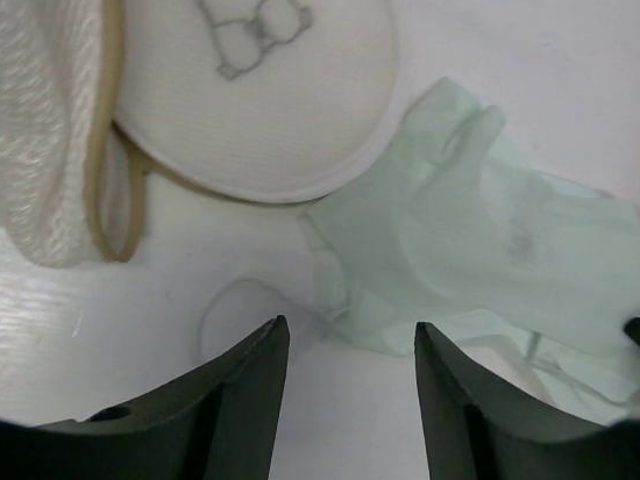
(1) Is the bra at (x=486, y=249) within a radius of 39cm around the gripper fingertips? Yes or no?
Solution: yes
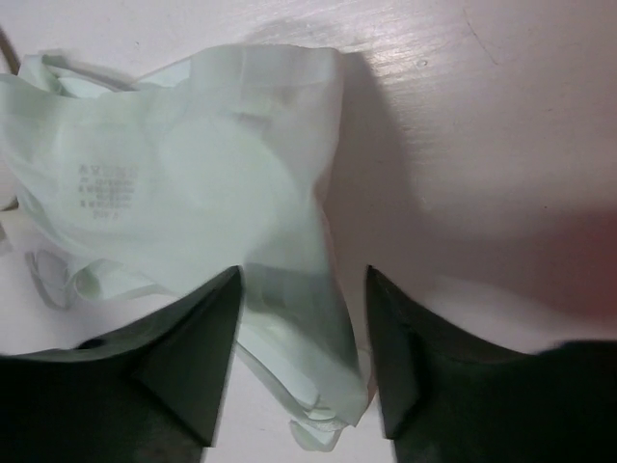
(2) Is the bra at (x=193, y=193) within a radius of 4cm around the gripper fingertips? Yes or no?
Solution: no
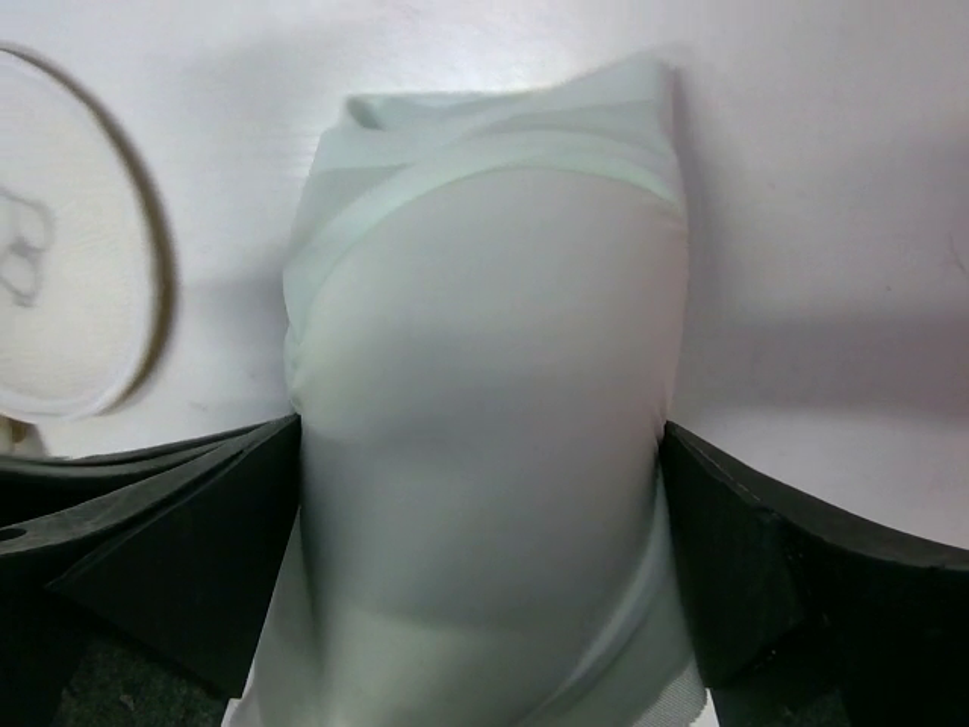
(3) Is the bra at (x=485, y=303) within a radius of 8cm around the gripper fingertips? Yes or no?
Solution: yes
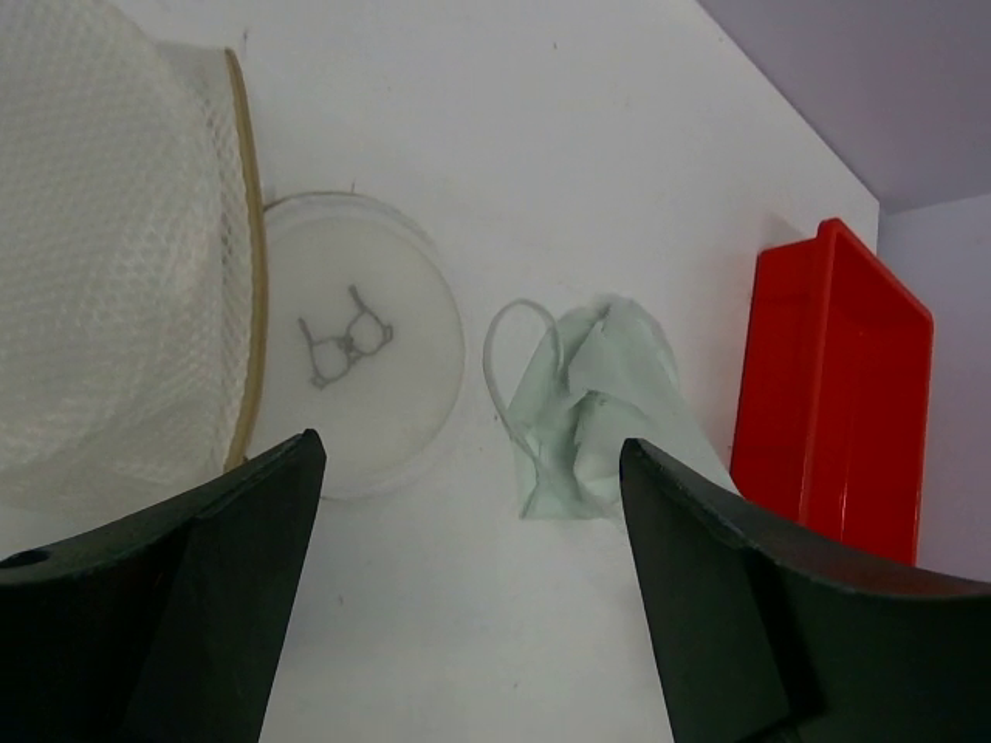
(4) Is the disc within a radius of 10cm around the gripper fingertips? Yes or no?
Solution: no
